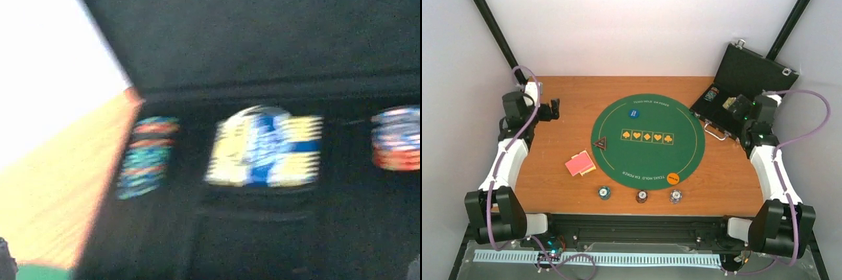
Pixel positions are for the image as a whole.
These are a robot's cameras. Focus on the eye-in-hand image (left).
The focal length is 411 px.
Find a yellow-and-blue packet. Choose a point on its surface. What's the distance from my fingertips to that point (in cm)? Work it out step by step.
Where the fingertips would meet: at (213, 268), depth ~ 9.5 cm
Yellow-and-blue packet: at (266, 151), depth ~ 36.0 cm
Forward = object depth - fingertip depth = 36.0 - 9.5 = 26.5 cm
Right of the fingertips ~ 4.9 cm
Down from the fingertips ~ -1.0 cm
Straight-line distance = sqrt(forward**2 + right**2 + down**2) = sqrt(26.5**2 + 4.9**2 + (-1.0)**2) = 27.0 cm
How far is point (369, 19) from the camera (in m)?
0.310
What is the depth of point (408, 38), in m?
0.312
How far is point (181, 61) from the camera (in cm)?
39.2
